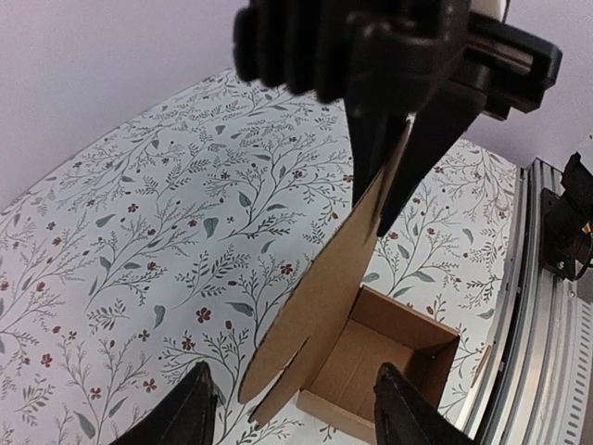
Horizontal move in the image needed to bring the flowered table cloth at (x=153, y=259) to the box at (x=390, y=331): right.
For the flowered table cloth at (x=153, y=259) versus the box at (x=390, y=331) in the camera frame, the vertical direction is up.
